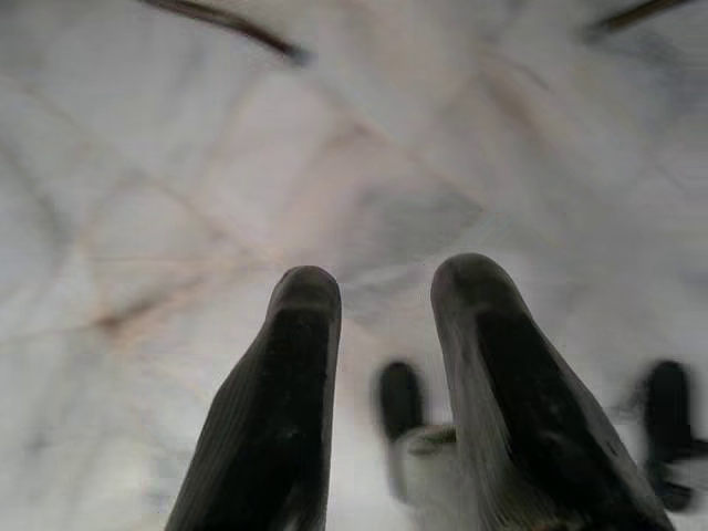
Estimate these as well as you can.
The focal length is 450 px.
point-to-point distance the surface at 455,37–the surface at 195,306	0.603m.
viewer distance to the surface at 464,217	0.642m.
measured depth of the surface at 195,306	0.658m.
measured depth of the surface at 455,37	0.741m.
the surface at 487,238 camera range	0.638m.
